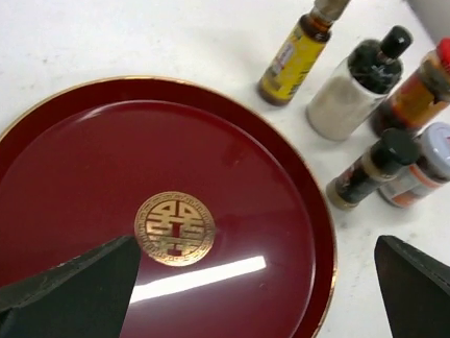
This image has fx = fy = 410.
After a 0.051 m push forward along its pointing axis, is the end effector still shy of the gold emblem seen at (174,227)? Yes.
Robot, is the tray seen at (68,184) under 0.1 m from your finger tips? No.
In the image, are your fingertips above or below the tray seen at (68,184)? Below.
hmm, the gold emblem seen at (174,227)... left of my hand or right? Left.
